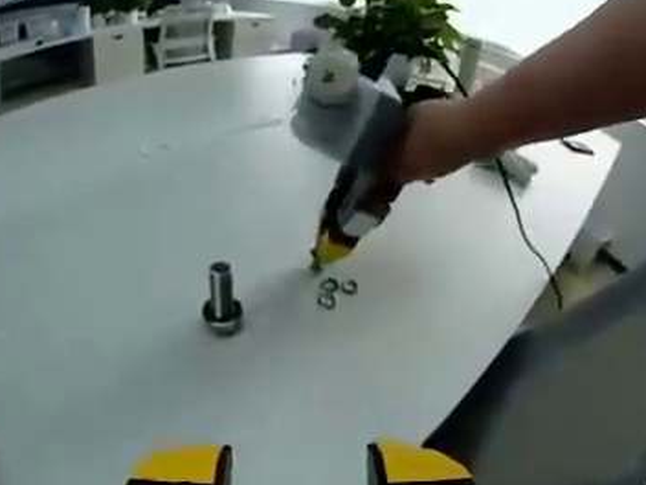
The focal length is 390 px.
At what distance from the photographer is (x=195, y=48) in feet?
10.058

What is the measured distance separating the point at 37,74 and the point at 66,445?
559.2 cm

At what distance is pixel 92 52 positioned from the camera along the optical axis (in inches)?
95.93

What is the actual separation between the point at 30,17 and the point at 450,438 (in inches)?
244.45

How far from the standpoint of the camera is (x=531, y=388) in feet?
1.045

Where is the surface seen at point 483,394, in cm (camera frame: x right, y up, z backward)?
(15.7, -14.1, -33.0)

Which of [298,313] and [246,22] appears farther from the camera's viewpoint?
[246,22]

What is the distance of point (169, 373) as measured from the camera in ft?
0.967

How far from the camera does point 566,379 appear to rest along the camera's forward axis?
0.928 ft

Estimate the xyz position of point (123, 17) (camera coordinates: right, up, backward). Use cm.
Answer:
(-179.5, 216.1, -284.9)

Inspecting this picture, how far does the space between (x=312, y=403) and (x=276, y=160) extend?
425mm

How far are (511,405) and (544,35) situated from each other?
105.53 inches

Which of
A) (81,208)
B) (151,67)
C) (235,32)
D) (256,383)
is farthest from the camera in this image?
(235,32)

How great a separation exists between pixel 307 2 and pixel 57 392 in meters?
4.310

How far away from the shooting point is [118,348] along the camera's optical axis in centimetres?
30.4

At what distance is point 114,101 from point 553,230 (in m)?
0.993

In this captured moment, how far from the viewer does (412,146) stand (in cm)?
28.4

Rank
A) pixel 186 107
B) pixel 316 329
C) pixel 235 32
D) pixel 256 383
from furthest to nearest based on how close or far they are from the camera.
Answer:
1. pixel 235 32
2. pixel 186 107
3. pixel 316 329
4. pixel 256 383

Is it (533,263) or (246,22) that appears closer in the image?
(533,263)

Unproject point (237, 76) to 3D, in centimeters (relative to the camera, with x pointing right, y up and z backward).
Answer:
(-24.2, 49.4, -105.5)

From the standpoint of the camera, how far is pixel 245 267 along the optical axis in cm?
41.2

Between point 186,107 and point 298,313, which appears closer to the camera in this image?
point 298,313

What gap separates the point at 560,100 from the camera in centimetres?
21.6
